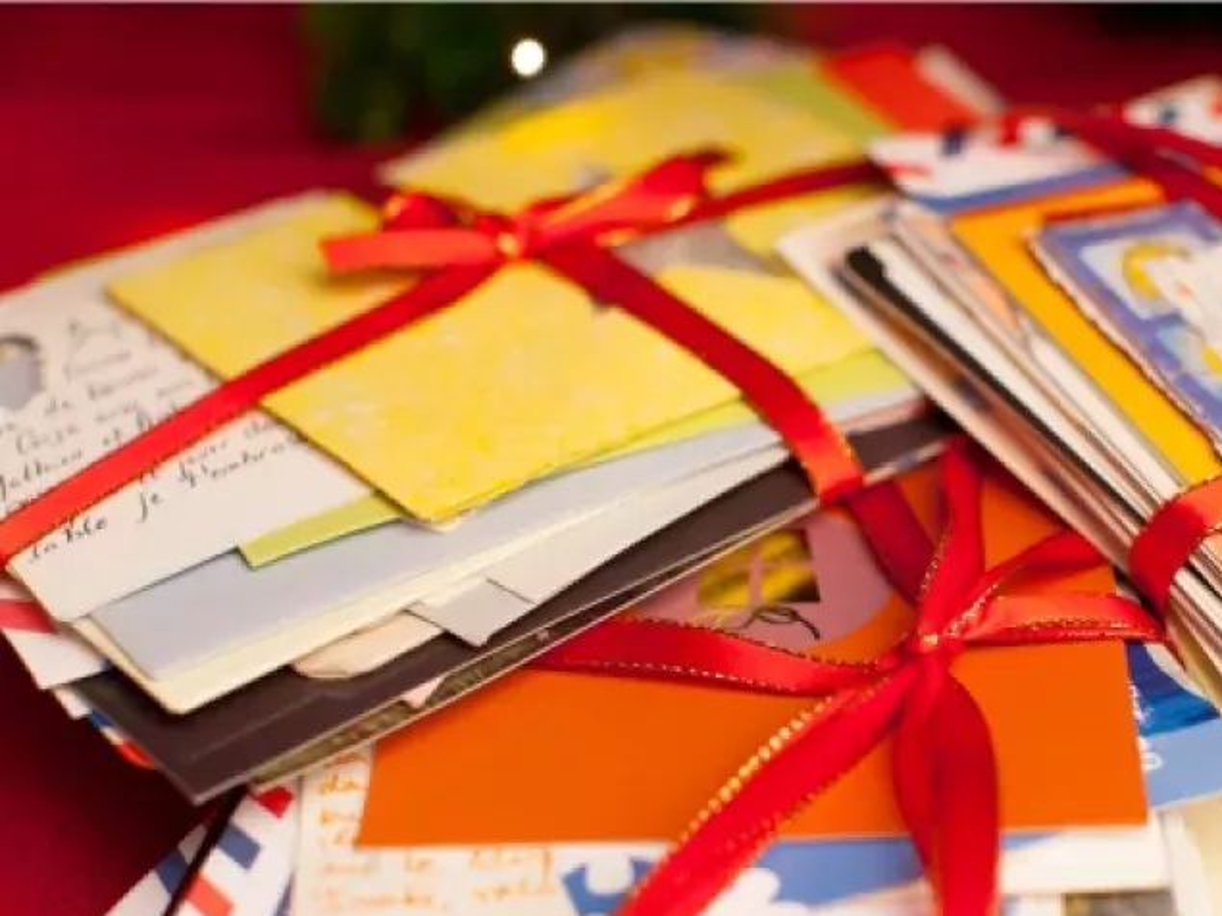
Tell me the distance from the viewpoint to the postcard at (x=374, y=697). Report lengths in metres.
About 0.439 m from the camera.

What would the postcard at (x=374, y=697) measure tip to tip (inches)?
5.5 in or so.

